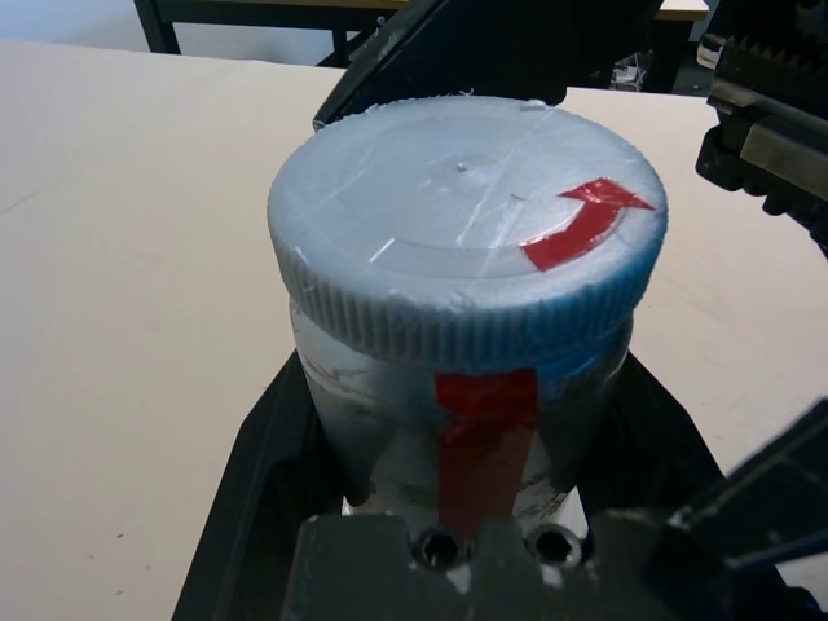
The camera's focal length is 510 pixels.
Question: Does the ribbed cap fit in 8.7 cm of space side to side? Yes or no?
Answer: Yes.

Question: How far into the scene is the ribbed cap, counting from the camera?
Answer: ~6.8 cm.

